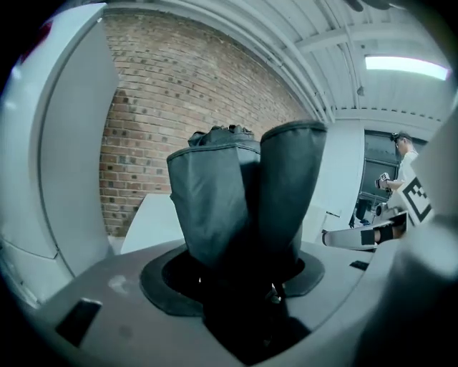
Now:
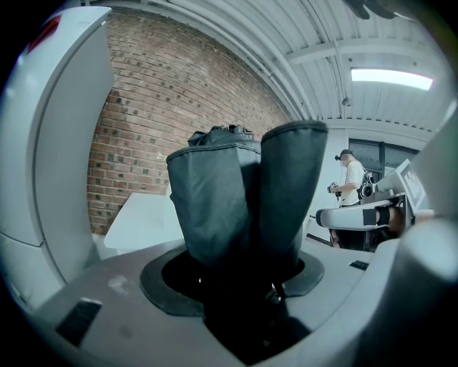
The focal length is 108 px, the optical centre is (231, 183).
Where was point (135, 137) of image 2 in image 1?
[146, 136]
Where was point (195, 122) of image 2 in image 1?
[207, 117]
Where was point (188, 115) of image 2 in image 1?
[200, 110]
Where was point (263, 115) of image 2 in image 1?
[277, 106]
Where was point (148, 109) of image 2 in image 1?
[157, 106]
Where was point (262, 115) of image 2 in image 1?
[276, 106]
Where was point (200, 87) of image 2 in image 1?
[209, 81]
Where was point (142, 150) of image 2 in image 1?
[155, 150]
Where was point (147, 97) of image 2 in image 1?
[155, 94]
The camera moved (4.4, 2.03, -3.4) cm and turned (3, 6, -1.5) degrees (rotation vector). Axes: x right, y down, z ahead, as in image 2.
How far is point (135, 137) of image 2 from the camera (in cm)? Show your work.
Match in image 1: (146, 136)
Lens distortion: too large to triangulate
Depth by eye ≈ 58.4 cm
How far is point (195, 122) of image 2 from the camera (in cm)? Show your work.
Match in image 1: (207, 117)
Lens distortion: too large to triangulate
Depth by eye ≈ 83.2 cm
